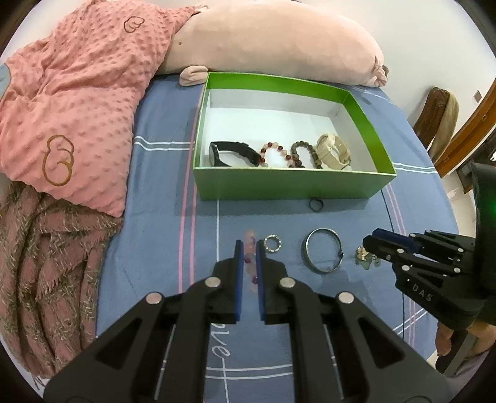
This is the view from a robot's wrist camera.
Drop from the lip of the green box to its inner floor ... 7.0 centimetres
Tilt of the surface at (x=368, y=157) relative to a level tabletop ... 82 degrees
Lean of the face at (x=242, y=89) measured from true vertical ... 4 degrees
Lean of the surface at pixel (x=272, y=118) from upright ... 90 degrees
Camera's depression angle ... 64 degrees
